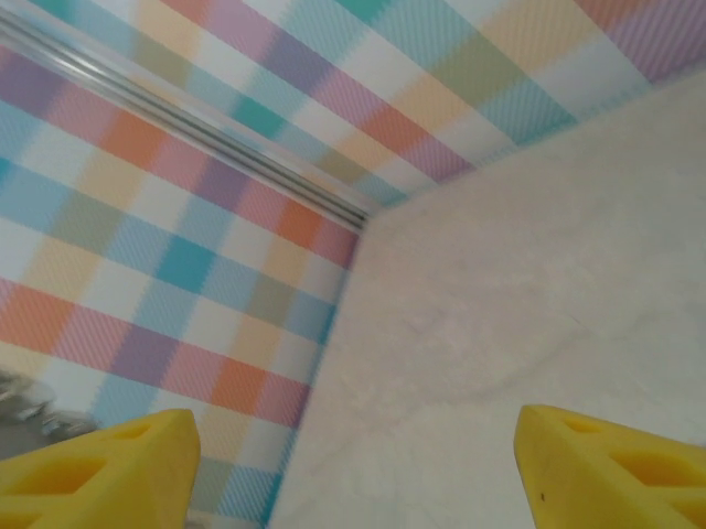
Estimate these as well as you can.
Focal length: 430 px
range to the point at (494, 97): 55.2 cm
distance to the point at (352, 60) minus distance to the point at (88, 489): 50.8 cm
the point at (370, 116) depth from viewpoint: 66.2 cm
